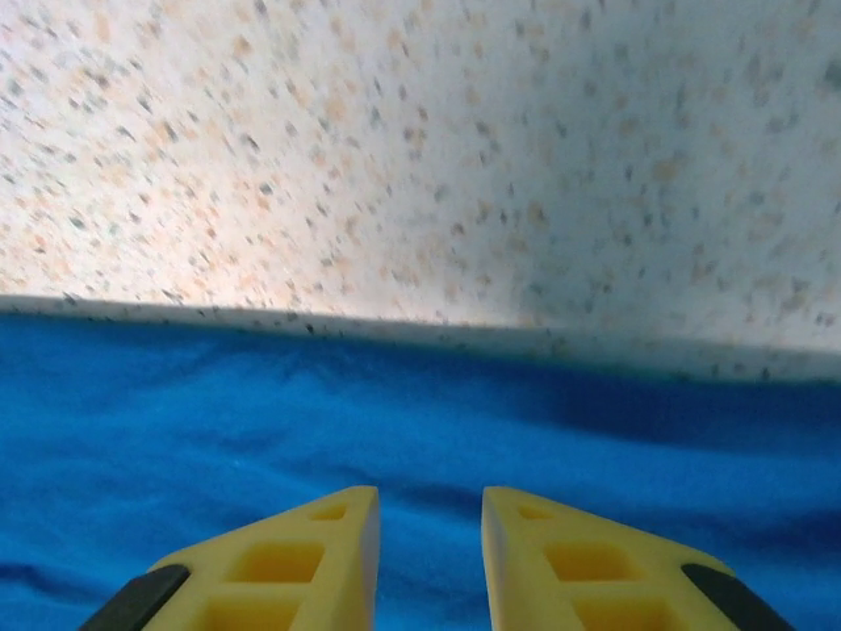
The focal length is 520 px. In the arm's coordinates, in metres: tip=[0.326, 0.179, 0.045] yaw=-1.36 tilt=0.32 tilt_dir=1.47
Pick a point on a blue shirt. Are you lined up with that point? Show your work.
Blue shirt: pixel (263, 421)
Spot straight below the gripper: (468, 423)
Offset right in the image ≈ -0.055 m
Offset up in the image ≈ -0.008 m
Image right, in the arm's axes = (cos(yaw), sin(yaw)) = (cos(-1.36), sin(-1.36)) = (0.209, -0.978)
Image up, in the arm's axes = (-sin(yaw), cos(yaw)) = (0.978, 0.209)
Move = offset right * image right + offset up * image up = -0.055 * (0.209, -0.978) + (-0.008) * (0.978, 0.209) = (-0.019, 0.052) m
Goal = tip + move = (0.326, 0.179) + (-0.019, 0.052) = (0.307, 0.231) m
Length of the move = sqrt((-0.019)^2 + 0.052^2) = 0.055 m
Lined up (within 0.02 m)? 0.055 >= 0.02, so no
